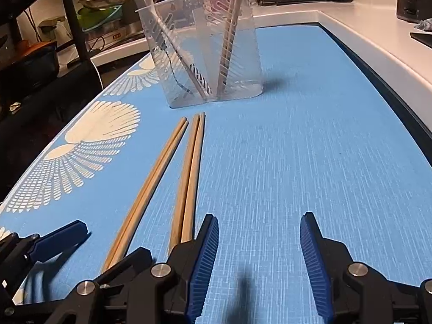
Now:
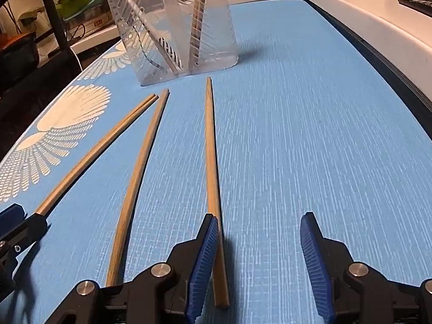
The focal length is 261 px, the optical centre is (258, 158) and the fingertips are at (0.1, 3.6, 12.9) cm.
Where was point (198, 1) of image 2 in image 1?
[228, 32]
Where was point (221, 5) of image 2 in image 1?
[249, 37]
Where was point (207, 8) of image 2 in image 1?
[237, 39]
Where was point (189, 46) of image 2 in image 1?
[218, 74]
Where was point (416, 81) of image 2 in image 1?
[425, 119]
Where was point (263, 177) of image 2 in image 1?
[293, 200]
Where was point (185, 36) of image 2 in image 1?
[214, 64]
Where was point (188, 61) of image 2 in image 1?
[217, 88]
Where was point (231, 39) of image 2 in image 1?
[257, 69]
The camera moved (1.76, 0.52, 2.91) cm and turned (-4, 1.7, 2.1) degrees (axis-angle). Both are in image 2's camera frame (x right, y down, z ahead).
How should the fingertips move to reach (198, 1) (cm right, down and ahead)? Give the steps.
Same point in image 1: (228, 32)
Lens distortion: too large to triangulate
Depth by eye ≈ 25.0 cm
Right of the camera ≈ -6.8 cm
Down from the camera ≈ -17.8 cm
From the fingertips = (right, down, depth) - fingertips = (-6.8, -17.8, 25.0) - (0.1, 3.6, 12.9) = (-6.9, -21.4, 12.1) cm
Would closing now pinch that exact spot? no
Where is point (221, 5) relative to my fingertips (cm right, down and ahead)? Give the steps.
Same point in image 1: (249, 37)
Lens distortion: too large to triangulate
Depth by eye ≈ 25.7 cm
Right of the camera ≈ -4.2 cm
Down from the camera ≈ -17.3 cm
From the fingertips = (right, down, depth) - fingertips = (-4.2, -17.3, 25.7) - (0.1, 3.6, 12.9) = (-4.3, -20.9, 12.8) cm
Would closing now pinch that exact spot? no
